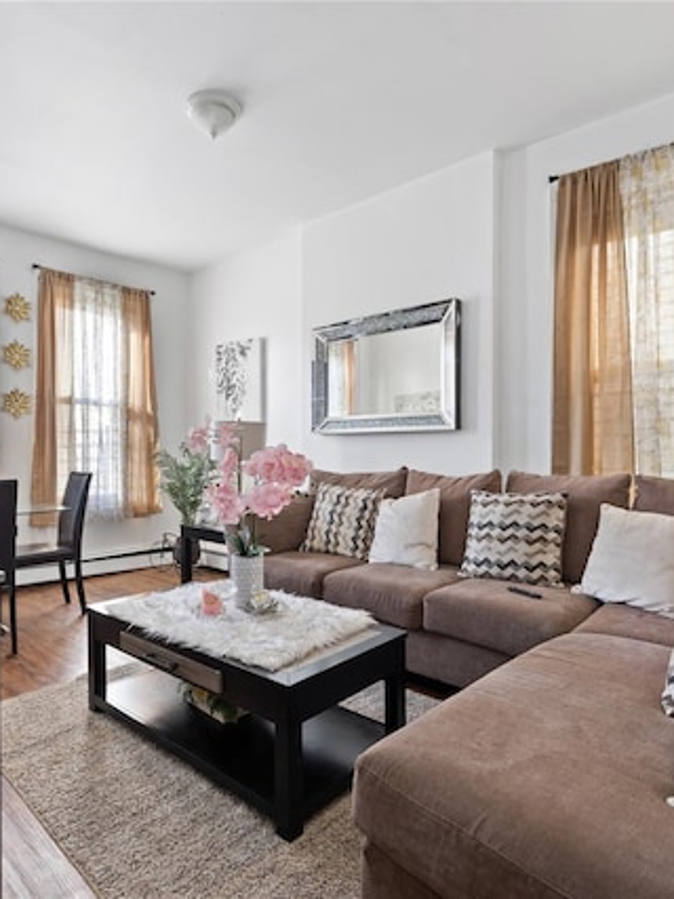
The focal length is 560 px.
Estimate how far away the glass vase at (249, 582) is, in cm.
209.8
